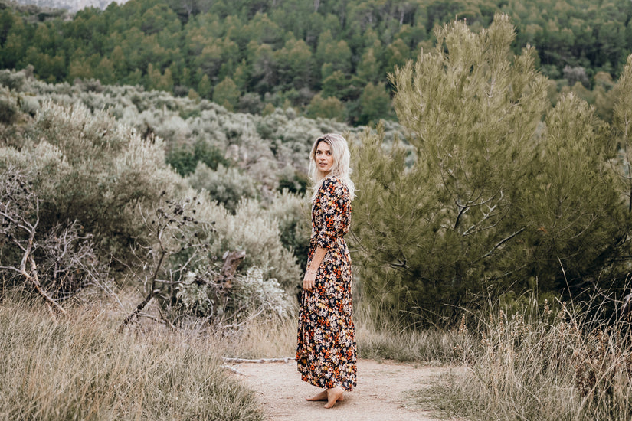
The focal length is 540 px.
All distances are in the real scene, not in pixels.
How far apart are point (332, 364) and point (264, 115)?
34.3 m

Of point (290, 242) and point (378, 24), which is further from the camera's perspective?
point (378, 24)

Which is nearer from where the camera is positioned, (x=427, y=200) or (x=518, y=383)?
(x=518, y=383)

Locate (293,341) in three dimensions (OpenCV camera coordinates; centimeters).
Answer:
(-30, 172, 721)

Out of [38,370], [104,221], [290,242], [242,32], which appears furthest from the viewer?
[242,32]

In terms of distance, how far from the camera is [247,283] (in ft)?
27.4

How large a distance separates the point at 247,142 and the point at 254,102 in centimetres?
2327

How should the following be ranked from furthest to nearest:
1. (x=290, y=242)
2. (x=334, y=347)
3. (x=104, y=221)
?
(x=290, y=242), (x=104, y=221), (x=334, y=347)

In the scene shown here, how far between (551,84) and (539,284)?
11.2 feet

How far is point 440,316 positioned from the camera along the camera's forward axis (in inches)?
267

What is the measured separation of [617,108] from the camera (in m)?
7.19

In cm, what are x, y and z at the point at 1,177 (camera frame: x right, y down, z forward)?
(-430, -45, 757)

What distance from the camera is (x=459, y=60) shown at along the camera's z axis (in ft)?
22.7

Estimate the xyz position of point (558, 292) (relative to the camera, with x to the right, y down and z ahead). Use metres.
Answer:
(2.96, 1.01, 6.59)

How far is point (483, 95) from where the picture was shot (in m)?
6.89

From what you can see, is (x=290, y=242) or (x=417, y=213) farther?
(x=290, y=242)

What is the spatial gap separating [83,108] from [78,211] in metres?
3.88

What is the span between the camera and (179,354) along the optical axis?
173 inches

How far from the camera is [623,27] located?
4917 cm

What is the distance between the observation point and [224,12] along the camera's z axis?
2751 inches

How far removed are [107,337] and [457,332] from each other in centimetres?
408

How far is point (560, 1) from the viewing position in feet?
197

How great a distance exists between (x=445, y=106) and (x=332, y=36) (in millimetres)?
56418
